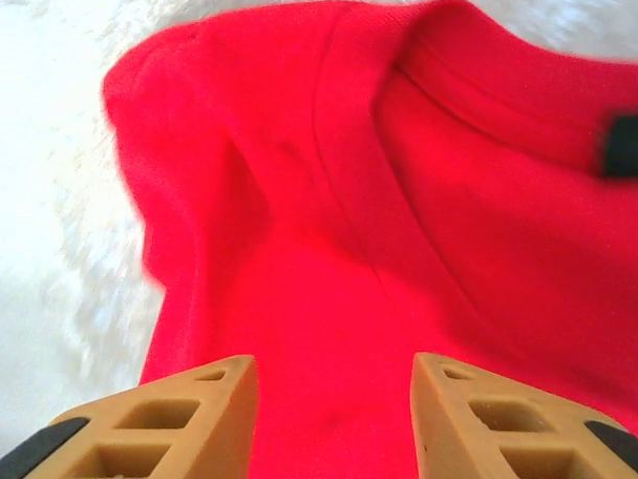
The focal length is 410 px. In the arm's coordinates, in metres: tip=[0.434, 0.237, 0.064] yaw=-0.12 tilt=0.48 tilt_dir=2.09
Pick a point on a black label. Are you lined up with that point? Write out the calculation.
Black label: at (635, 145)
Spot straight below the gripper: (377, 314)
Offset right in the image ~ 0.070 m
Offset up in the image ~ 0.053 m
Image right, in the arm's axes = (cos(yaw), sin(yaw)) = (cos(-0.12), sin(-0.12)) = (0.993, -0.120)
Image up, in the arm's axes = (-sin(yaw), cos(yaw)) = (0.120, 0.993)
Move = offset right * image right + offset up * image up = 0.070 * (0.993, -0.120) + 0.053 * (0.120, 0.993) = (0.076, 0.044) m
Goal = tip + move = (0.434, 0.237) + (0.076, 0.044) = (0.510, 0.281) m
Distance to move = sqrt(0.076**2 + 0.044**2) = 0.088 m
Lined up (within 0.02 m)? 0.088 >= 0.02, so no
